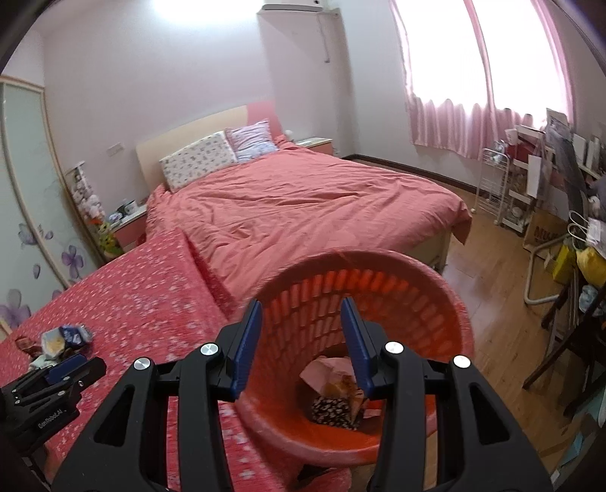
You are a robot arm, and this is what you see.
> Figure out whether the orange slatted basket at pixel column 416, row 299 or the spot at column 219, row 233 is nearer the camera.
The orange slatted basket at pixel column 416, row 299
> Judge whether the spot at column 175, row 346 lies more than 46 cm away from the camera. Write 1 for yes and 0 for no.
0
